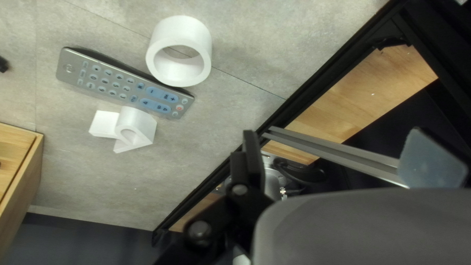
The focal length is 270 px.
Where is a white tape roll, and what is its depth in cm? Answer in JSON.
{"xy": [179, 30], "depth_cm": 25.3}
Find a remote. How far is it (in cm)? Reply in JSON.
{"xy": [89, 70], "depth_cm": 28.9}
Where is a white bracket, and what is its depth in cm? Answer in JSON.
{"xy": [130, 125], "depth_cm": 34.5}
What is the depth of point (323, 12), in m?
0.27
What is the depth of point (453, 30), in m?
0.21
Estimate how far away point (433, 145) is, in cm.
13.1
